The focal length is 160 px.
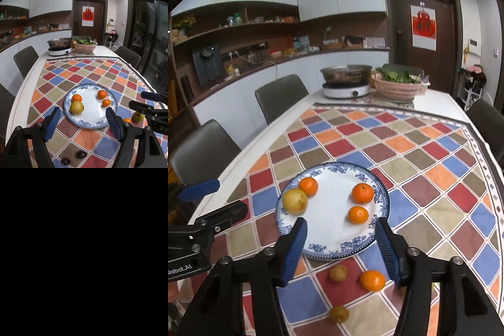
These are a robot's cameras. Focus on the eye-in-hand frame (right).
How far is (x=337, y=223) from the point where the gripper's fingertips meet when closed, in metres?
0.155

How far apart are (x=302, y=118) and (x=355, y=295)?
616mm

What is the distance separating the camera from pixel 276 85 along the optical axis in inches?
32.17

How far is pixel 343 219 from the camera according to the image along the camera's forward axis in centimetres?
27.6

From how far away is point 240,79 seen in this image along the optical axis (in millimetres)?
847

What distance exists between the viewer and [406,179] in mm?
329

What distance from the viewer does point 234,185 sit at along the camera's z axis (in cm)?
38.3

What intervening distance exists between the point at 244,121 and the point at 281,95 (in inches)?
14.87

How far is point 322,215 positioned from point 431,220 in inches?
8.19

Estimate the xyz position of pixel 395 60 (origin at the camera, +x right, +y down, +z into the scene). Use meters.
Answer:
(0.761, -1.442, 1.647)

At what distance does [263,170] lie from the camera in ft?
1.354

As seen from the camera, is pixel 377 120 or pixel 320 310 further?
pixel 377 120

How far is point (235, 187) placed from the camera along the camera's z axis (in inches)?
14.82

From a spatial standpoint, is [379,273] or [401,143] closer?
[379,273]

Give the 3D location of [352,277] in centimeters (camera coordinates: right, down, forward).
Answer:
(2.4, 16.5, 20.1)

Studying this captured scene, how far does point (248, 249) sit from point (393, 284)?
0.266m

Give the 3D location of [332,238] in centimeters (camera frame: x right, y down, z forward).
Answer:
(-0.6, 11.9, 24.9)

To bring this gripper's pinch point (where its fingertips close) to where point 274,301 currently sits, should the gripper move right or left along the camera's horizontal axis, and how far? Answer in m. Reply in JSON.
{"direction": "left", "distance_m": 0.030}

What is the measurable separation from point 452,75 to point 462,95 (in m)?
0.328

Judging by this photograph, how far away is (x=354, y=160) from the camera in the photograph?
39.2 cm

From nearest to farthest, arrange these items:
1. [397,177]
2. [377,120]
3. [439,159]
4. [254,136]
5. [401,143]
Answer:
1. [397,177]
2. [439,159]
3. [401,143]
4. [377,120]
5. [254,136]

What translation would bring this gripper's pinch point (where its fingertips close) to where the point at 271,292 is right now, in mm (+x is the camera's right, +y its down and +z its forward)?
(-33, 6, -80)

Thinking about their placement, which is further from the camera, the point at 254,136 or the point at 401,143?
the point at 254,136

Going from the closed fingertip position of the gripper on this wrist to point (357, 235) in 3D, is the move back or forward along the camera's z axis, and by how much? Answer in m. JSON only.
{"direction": "forward", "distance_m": 0.117}

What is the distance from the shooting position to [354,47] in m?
1.495

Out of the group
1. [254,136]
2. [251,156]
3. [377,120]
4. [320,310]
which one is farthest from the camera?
[254,136]

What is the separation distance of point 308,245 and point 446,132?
0.552m
